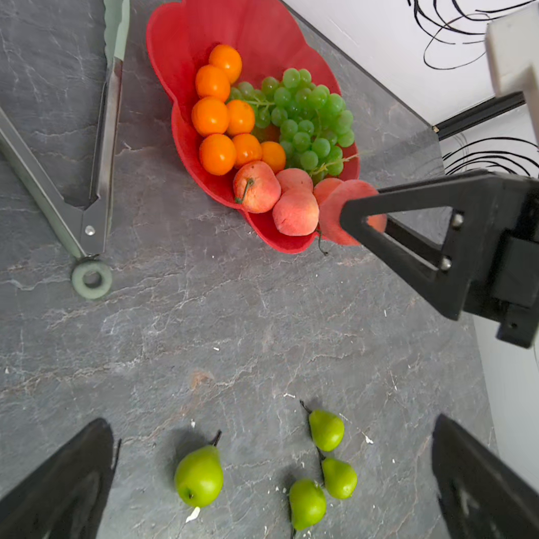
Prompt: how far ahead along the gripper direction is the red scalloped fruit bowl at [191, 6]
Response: It's 0.278 meters.

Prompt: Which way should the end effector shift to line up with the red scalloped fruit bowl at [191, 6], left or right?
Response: Looks like left.

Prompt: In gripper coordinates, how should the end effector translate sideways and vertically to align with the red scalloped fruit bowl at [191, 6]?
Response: It's 0.065 meters to the left and 0.120 meters up in the gripper's frame.

